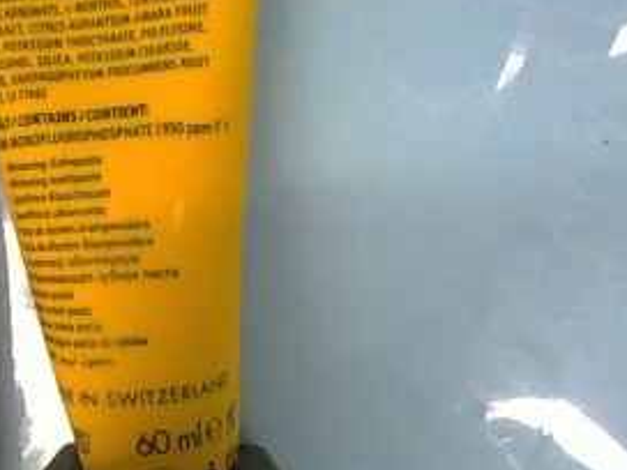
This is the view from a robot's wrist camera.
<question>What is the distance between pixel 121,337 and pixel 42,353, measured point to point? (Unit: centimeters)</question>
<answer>Measured in 3D, the distance from pixel 121,337 to pixel 42,353 is 3.8 centimeters.</answer>
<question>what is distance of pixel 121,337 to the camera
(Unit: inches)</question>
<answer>The z-distance from the camera to pixel 121,337 is 4.5 inches.</answer>
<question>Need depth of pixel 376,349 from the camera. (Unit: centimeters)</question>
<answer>The range from the camera to pixel 376,349 is 14.3 centimeters.</answer>
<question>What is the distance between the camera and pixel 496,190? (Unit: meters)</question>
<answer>The depth of pixel 496,190 is 0.138 meters.</answer>
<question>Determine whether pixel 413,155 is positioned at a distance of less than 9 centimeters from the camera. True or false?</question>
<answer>false</answer>
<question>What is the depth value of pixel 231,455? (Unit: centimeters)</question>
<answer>The depth of pixel 231,455 is 12.5 centimeters.</answer>
